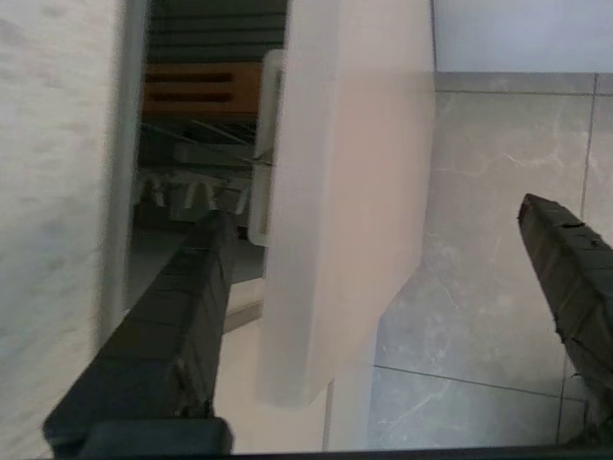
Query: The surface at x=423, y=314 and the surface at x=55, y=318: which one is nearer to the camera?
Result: the surface at x=55, y=318
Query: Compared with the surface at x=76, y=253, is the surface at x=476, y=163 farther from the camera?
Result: yes
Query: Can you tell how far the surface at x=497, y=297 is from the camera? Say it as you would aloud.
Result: seven hundred ninety-three millimetres
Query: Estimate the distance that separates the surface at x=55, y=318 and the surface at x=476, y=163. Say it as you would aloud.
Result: eight hundred thirteen millimetres
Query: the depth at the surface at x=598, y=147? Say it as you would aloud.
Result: seven hundred thirty-three millimetres
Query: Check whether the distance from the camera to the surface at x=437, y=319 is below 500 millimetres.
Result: no
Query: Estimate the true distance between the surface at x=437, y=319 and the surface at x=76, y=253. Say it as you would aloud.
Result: eight hundred twelve millimetres
